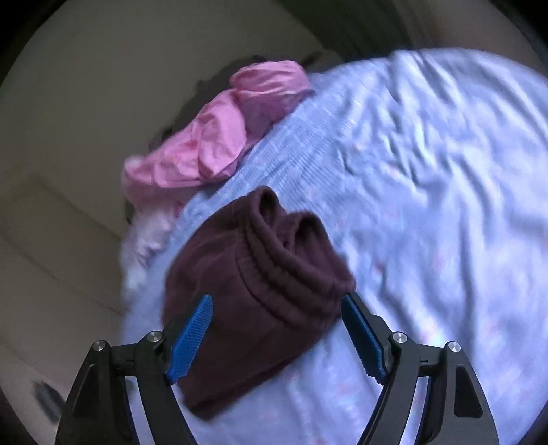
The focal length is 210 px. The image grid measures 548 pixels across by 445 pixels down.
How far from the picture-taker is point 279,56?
1.422m

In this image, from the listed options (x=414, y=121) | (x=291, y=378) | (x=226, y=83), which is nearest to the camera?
(x=291, y=378)

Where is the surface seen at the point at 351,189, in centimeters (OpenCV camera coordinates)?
(10.4, -6.3, 27.5)

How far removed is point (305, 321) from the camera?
157 mm

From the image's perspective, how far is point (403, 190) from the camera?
0.217 meters

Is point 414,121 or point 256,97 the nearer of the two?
point 414,121

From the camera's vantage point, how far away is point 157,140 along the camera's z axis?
1561 millimetres

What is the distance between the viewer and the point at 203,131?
0.613m

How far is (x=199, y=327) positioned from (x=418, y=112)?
38.1 cm

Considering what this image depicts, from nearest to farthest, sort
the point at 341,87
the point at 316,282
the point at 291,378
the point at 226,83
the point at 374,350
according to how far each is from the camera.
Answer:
the point at 374,350, the point at 316,282, the point at 291,378, the point at 341,87, the point at 226,83

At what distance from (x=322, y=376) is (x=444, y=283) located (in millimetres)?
150

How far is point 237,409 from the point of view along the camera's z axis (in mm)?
215

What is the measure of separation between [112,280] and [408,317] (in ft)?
7.269

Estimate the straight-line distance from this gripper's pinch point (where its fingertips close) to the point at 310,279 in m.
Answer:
0.032

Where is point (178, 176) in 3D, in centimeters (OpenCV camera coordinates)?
(-31.2, -18.7, 60.4)

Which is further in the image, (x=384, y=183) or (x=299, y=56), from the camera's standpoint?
(x=299, y=56)

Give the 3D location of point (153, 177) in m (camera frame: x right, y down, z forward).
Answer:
(-0.408, -0.190, 0.594)

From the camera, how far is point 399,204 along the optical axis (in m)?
0.212

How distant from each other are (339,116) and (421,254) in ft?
1.106

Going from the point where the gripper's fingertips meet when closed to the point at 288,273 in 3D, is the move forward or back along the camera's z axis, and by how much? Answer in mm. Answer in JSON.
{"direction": "forward", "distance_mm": 28}

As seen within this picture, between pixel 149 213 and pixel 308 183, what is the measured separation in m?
0.674

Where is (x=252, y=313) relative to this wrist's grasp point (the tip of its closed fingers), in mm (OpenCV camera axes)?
(-21, 27, 33)

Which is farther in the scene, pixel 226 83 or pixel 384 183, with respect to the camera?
pixel 226 83

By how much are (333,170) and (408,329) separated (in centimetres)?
25.2

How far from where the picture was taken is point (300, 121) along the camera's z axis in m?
0.460

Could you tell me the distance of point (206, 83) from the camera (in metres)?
1.430

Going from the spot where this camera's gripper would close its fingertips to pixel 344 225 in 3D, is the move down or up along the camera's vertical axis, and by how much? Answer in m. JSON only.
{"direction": "up", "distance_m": 0.049}
